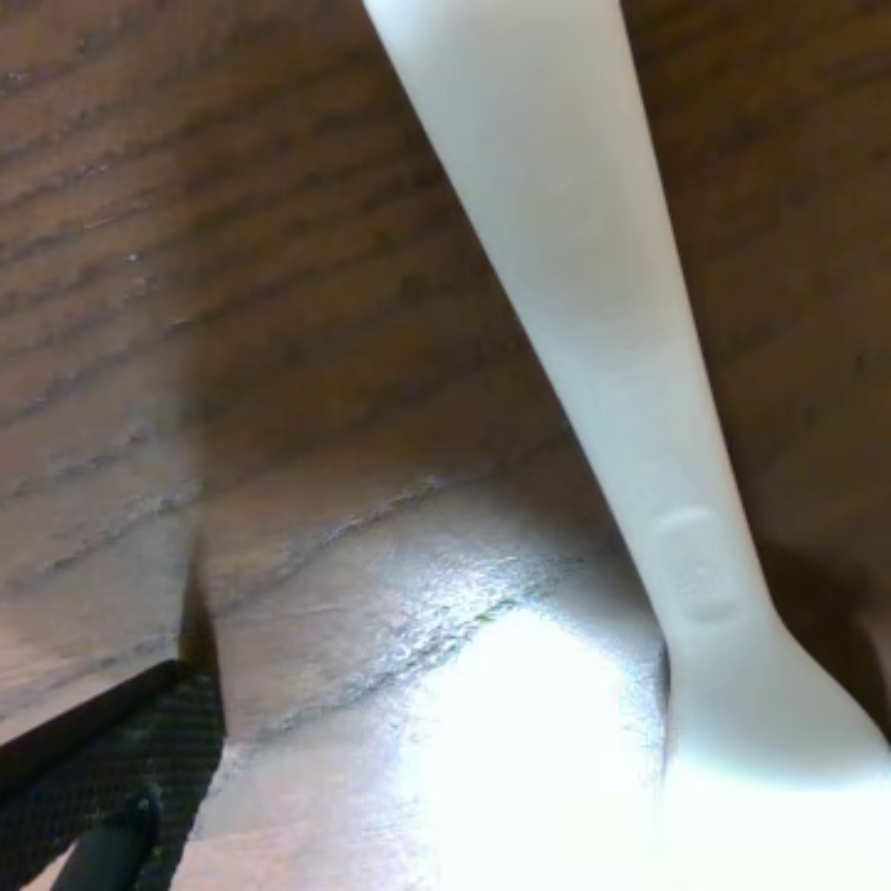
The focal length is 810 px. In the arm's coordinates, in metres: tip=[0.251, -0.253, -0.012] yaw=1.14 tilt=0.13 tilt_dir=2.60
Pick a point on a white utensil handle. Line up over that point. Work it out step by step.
White utensil handle: pixel (518, 73)
Going straight down, the gripper lands at: (550, 728)
Offset right in the image ≈ -0.003 m
Offset up in the image ≈ 0.071 m
Image right, in the arm's axes = (cos(yaw), sin(yaw)) = (cos(1.14), sin(1.14)) = (0.418, 0.909)
Image up, in the arm's axes = (-sin(yaw), cos(yaw)) = (-0.909, 0.418)
Move = offset right * image right + offset up * image up = -0.003 * (0.418, 0.909) + 0.071 * (-0.909, 0.418) = (-0.066, 0.027) m
Target = tip + move = (0.251, -0.253) + (-0.066, 0.027) = (0.185, -0.226) m
Distance to move = sqrt((-0.066)^2 + 0.027^2) = 0.071 m
Lined up to begin with (within 0.02 m)? 0.071 >= 0.02, so no
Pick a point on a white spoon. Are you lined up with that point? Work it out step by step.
White spoon: pixel (788, 813)
Going straight down, the gripper lands at: (550, 728)
Offset right in the image ≈ 0.027 m
Offset up in the image ≈ -0.006 m
Image right, in the arm's axes = (cos(yaw), sin(yaw)) = (cos(1.14), sin(1.14)) = (0.418, 0.909)
Image up, in the arm's axes = (-sin(yaw), cos(yaw)) = (-0.909, 0.418)
Move = offset right * image right + offset up * image up = 0.027 * (0.418, 0.909) + (-0.006) * (-0.909, 0.418) = (0.017, 0.022) m
Target = tip + move = (0.251, -0.253) + (0.017, 0.022) = (0.268, -0.231) m
Distance to move = sqrt(0.017^2 + 0.022^2) = 0.028 m
Lined up (within 0.02 m)? 0.028 >= 0.02, so no
